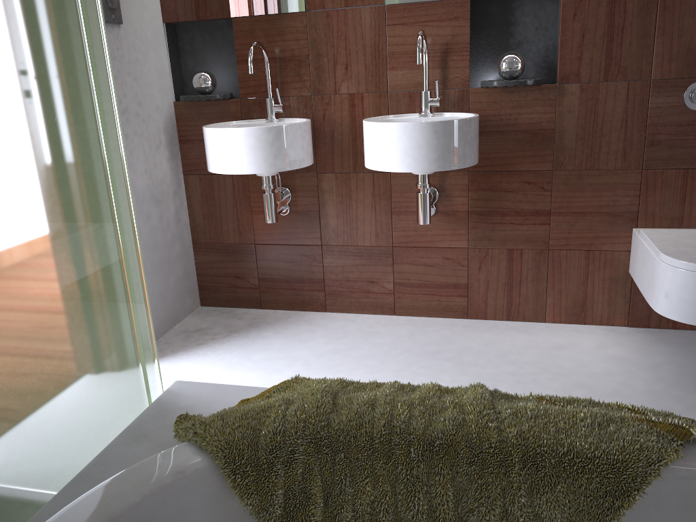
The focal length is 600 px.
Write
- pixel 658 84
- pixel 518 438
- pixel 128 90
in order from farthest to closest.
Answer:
pixel 128 90
pixel 658 84
pixel 518 438

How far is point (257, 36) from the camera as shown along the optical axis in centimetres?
244

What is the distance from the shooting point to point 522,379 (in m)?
2.07

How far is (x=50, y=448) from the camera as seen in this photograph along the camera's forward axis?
91 cm

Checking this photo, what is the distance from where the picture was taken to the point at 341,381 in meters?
1.13

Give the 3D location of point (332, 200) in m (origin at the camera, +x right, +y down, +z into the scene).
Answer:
(-0.07, -0.26, 2.57)

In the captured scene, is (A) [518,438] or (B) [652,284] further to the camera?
(B) [652,284]

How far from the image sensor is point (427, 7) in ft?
7.38

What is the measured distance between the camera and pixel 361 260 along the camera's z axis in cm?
262

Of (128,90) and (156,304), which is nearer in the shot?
(128,90)

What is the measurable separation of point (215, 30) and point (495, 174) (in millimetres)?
1339

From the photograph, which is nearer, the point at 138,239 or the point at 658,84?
the point at 138,239

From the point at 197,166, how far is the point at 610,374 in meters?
1.87

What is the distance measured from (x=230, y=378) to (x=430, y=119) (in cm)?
122

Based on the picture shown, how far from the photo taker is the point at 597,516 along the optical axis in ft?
2.76

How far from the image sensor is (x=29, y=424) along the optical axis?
34.2 inches

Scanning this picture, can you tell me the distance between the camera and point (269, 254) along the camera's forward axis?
8.92 feet

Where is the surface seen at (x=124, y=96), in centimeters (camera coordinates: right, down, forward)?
(-84, -62, 228)

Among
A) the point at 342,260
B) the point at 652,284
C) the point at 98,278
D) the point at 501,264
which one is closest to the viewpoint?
the point at 98,278

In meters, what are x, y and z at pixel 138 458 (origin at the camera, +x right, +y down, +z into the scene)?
(-0.34, 0.32, 0.98)

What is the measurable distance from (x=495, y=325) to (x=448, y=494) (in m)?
1.67

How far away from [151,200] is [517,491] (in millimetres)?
2003

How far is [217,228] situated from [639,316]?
1.82m
